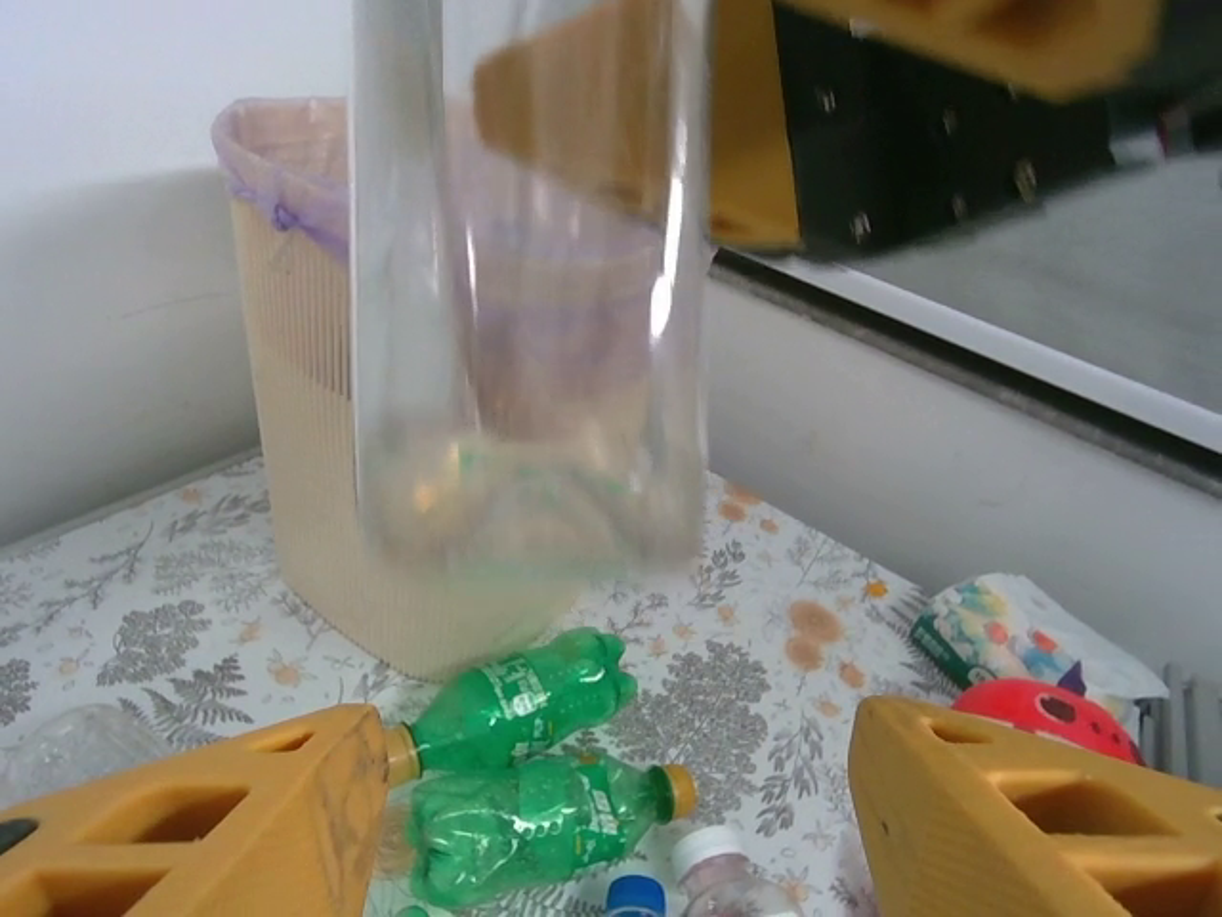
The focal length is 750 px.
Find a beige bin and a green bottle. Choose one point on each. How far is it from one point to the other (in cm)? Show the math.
Beige bin: at (430, 640), depth ≈ 46.9 cm
Green bottle: at (493, 831), depth ≈ 36.3 cm
Offset across the image ≈ 8.7 cm
Depth offset = 46.9 - 36.3 = 10.6 cm
Straight-line distance = √(offset across the image² + depth offset²) = √(8.7² + 10.6²) = 13.7 cm
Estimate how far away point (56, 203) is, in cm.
47.5
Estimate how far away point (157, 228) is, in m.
0.54
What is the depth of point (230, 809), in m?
0.07
